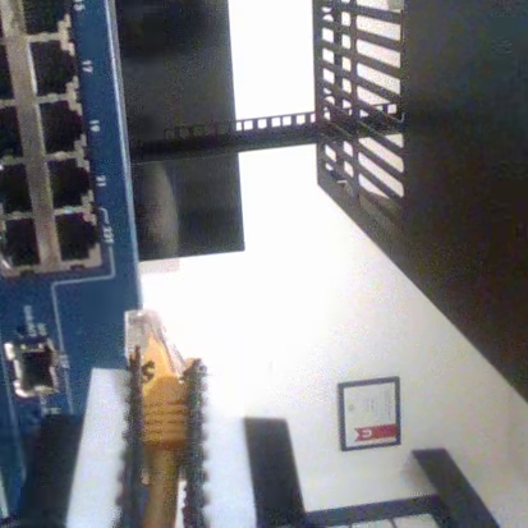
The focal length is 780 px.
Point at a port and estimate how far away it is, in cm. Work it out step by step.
Location: (63, 125)
Edges: (59, 103), (66, 150)
Apparent size = √((66 − 59)² + (150 − 103)²) = 48 px
Physical size ≈ 1.2 cm
Depth = focal length × physical size / apparent size = 780 × 1.2 / 48 = 19.5 cm
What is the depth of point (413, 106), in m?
0.42
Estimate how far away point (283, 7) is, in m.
2.27
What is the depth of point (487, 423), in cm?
451.2
